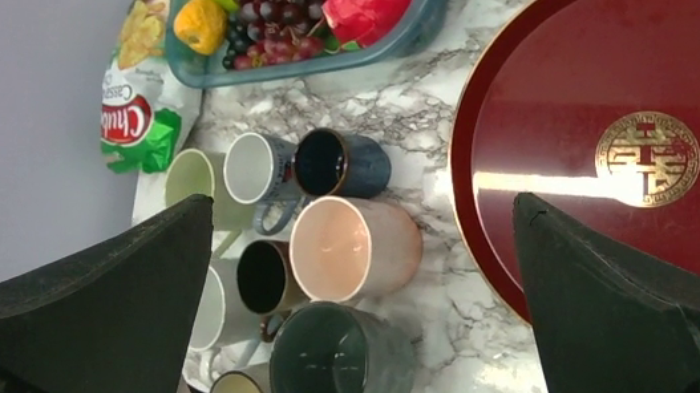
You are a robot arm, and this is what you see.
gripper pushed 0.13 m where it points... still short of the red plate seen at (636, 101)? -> Yes
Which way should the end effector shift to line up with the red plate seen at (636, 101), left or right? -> right
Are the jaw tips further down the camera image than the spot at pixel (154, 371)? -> No
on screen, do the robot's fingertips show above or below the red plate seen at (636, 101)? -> Below
